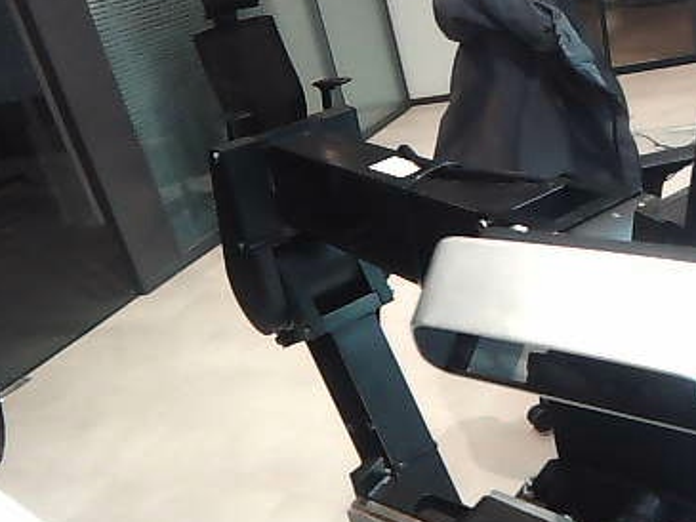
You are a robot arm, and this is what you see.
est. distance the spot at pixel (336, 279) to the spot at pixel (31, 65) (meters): 3.53
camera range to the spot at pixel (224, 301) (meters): 3.76
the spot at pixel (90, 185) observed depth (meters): 3.82
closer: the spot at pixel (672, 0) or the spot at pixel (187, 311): spot at pixel (187, 311)
